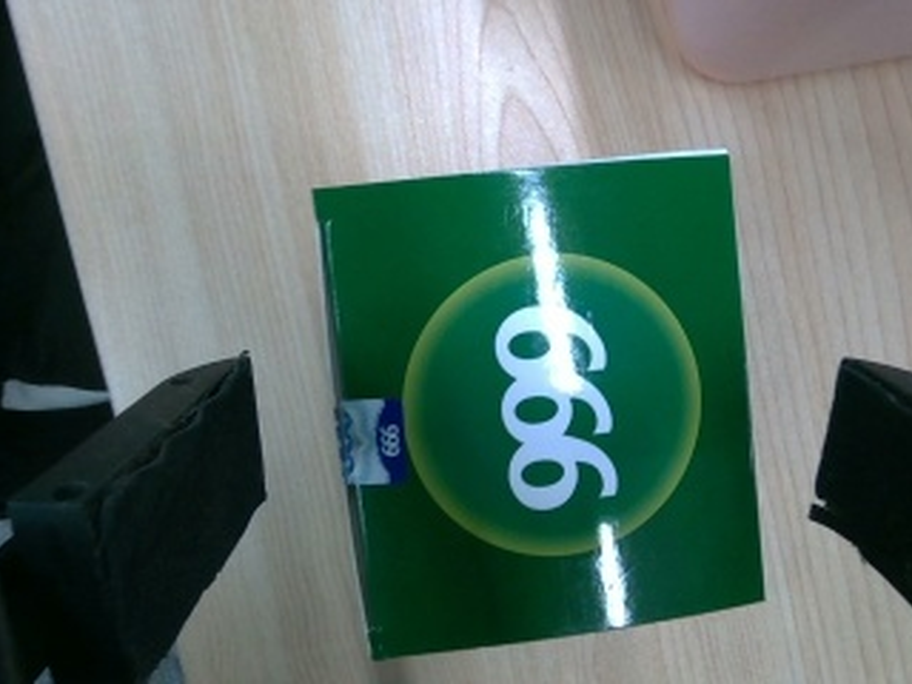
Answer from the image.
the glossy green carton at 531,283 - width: 2.9 inches
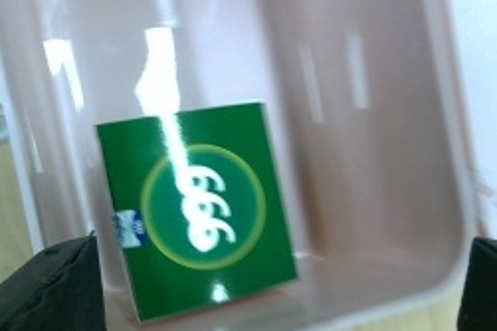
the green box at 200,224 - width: 2.9 inches
